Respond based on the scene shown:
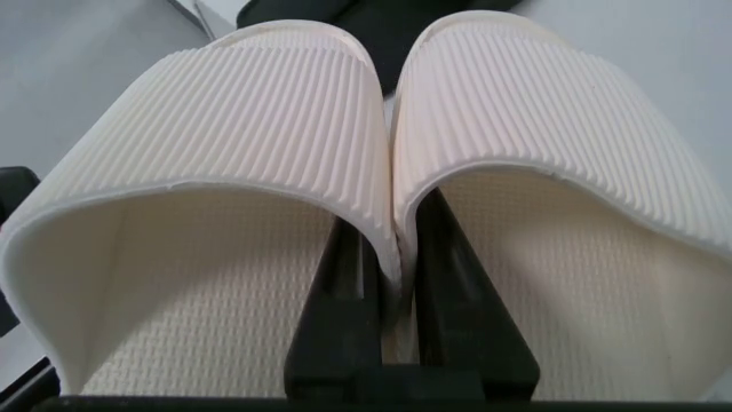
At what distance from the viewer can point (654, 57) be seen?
0.253 m

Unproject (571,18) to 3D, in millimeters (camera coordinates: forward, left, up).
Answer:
(275, -153, 137)

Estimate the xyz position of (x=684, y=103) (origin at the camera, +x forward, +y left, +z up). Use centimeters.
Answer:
(23.5, -20.3, 6.4)

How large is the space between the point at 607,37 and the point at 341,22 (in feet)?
0.637

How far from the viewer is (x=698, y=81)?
0.242 m

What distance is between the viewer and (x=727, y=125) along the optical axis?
226mm

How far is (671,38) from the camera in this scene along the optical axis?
261mm

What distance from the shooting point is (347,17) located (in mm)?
285

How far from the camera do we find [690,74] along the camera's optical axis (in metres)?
0.245

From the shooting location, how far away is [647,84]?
0.244 m

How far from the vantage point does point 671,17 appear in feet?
0.885

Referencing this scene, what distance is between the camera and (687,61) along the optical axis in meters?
0.251

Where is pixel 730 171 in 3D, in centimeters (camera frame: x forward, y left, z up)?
(21.2, -20.9, 1.9)
